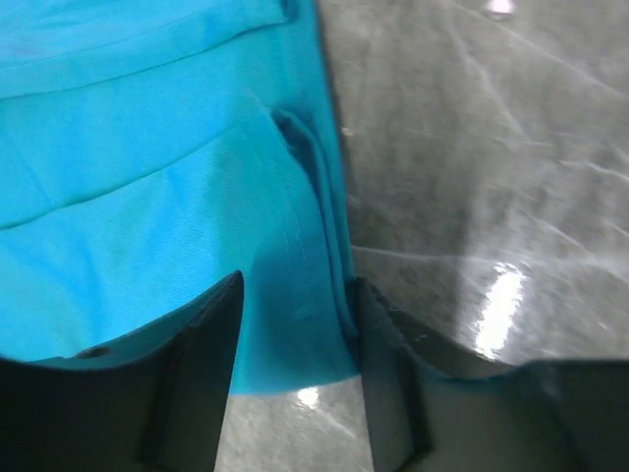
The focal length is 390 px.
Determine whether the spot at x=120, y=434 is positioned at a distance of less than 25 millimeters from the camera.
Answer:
no
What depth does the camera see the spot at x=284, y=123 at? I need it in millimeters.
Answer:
roughly 149 millimeters
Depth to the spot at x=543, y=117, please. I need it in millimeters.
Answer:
roughly 128 millimeters
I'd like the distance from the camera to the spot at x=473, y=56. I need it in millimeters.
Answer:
roughly 132 millimeters
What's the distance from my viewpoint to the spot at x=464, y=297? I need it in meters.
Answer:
roughly 0.142 meters
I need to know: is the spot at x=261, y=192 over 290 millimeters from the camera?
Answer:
no
